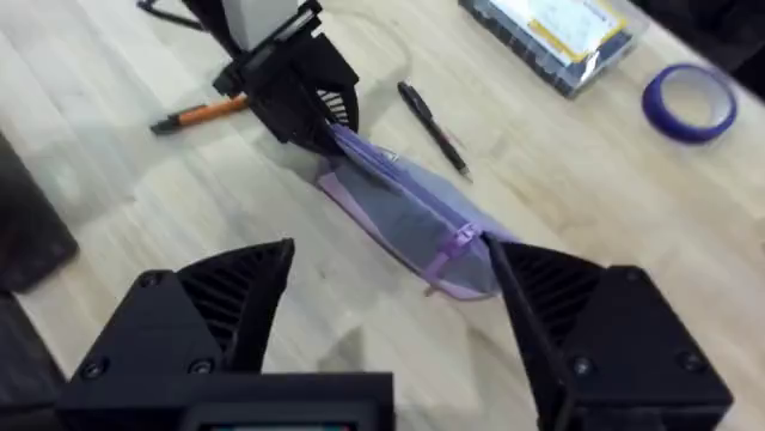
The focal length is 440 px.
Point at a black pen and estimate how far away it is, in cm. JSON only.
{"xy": [412, 99], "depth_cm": 50.1}
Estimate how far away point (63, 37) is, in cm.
52.5
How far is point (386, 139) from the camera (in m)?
0.493
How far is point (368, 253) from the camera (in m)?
0.451
